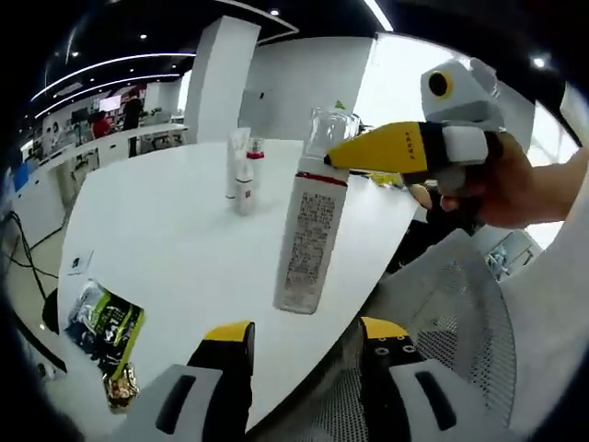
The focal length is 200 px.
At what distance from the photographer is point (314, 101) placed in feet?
7.792

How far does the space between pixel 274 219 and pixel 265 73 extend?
140.17 inches

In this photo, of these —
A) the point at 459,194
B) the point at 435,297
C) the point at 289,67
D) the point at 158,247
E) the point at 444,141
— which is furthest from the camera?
the point at 289,67

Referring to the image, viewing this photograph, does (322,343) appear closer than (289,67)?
Yes

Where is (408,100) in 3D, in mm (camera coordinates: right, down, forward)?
(1306, -1655, 1745)

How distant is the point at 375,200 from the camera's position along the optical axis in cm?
68.2

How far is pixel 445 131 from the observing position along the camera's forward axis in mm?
72

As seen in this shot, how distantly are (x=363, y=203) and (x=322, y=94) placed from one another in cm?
250.8

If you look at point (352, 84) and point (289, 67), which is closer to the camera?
point (352, 84)

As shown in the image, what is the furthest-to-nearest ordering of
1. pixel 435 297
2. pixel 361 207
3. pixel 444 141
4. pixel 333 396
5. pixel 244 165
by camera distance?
pixel 361 207, pixel 244 165, pixel 435 297, pixel 333 396, pixel 444 141

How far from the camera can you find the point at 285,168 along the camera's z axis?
77.8cm

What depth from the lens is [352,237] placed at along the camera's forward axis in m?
0.431

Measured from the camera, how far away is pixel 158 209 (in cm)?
36.4

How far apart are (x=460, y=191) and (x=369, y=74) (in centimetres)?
280.1

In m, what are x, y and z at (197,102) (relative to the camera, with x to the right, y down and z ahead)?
(-1.445, -1.786, 1.916)

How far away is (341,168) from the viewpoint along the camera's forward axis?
3.66 inches

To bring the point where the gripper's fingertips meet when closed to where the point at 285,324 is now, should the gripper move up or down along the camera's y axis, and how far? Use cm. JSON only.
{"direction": "down", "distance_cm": 6.5}

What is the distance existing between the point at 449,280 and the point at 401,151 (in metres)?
0.217

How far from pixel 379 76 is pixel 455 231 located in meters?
2.675

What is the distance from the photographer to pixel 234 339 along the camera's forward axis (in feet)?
0.274

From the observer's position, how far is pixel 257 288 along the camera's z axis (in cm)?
26.6

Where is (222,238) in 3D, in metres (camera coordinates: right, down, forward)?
(-0.149, 0.010, 0.337)

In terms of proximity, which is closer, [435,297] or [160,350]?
[160,350]

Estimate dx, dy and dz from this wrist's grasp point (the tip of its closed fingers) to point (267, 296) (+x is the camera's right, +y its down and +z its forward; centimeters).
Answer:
(-4.8, 3.6, 13.5)

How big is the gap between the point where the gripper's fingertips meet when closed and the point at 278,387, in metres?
0.118

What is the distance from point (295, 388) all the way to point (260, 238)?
0.267 m

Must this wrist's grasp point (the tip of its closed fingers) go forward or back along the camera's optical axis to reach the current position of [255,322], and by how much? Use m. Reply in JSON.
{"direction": "forward", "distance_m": 0.096}
